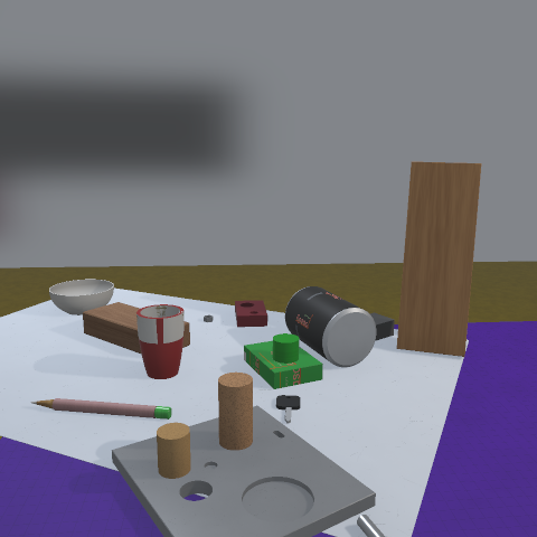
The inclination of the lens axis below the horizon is 14 degrees.
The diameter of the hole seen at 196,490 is 2.5 centimetres.
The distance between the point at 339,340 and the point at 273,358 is 8.0 centimetres.
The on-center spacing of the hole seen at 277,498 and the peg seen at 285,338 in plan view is 24.3 centimetres.
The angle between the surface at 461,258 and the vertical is 10 degrees.
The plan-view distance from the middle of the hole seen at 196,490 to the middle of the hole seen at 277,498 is 6.2 centimetres.
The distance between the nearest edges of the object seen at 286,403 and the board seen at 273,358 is 2.2 centimetres.
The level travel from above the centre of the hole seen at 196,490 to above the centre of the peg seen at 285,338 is 24.5 centimetres.
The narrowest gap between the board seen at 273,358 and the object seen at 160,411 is 11.7 centimetres.
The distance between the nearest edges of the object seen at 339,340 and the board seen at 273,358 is 1.3 centimetres.
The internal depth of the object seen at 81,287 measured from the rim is 3.0 centimetres.
